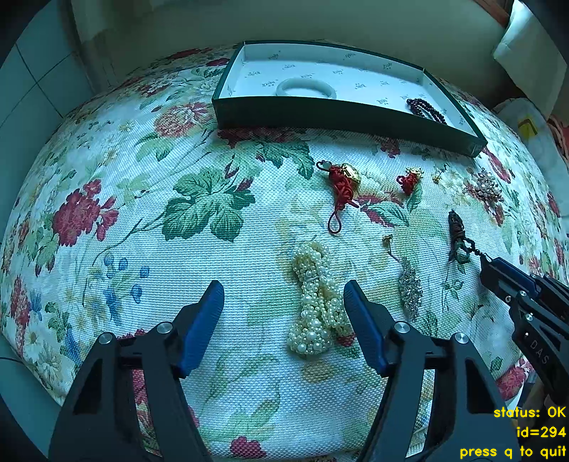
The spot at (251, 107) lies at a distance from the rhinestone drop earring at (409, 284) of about 19 cm.
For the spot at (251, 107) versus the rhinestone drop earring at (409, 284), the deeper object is the spot at (251, 107).
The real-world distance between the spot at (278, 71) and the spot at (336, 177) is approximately 21 cm.
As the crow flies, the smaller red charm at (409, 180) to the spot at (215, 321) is 17 cm.
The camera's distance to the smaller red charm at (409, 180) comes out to 16 cm.
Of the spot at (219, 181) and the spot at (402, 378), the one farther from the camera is the spot at (219, 181).
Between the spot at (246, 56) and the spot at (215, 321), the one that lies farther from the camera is the spot at (246, 56).
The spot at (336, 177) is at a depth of 15 cm.
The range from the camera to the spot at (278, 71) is 25 cm.
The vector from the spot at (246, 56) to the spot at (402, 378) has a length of 40 cm.
